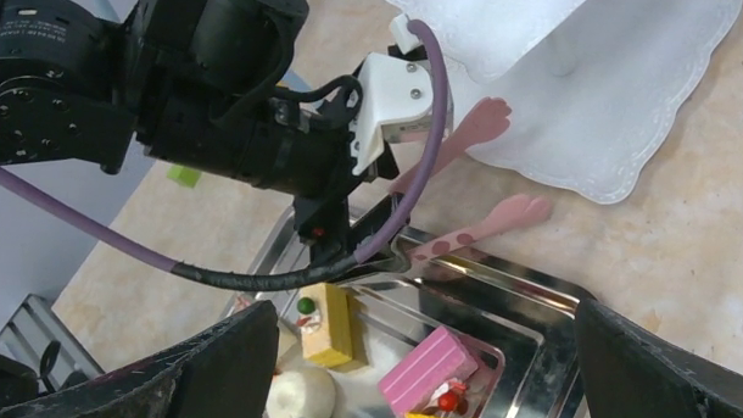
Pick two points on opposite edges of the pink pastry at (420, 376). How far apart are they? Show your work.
Physical size ≈ 6.7 cm
Opposite edges: (388, 401), (463, 344)
Size in the image = √((463 - 388)² + (401 - 344)²) = 94 px
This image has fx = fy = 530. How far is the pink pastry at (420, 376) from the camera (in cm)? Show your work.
Depth = focal length · physical size / size in the image = 530 · 6.7 / 94 = 37.8 cm
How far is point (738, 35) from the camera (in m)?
0.413
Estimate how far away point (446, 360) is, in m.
0.367
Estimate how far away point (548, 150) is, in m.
0.435
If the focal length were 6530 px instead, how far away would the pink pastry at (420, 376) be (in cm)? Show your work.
Depth = focal length · physical size / size in the image = 6530 · 6.7 / 94 = 465.4 cm
